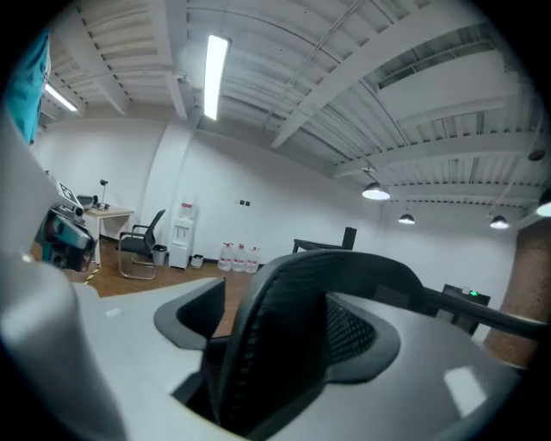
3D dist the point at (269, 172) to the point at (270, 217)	1.02 meters
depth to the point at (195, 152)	2.31 meters
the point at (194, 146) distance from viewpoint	2.30 meters
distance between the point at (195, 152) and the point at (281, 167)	1.97 meters
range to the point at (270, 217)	2.89 meters
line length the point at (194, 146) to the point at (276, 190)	2.06 meters
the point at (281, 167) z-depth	2.97 meters
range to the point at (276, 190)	2.93 meters
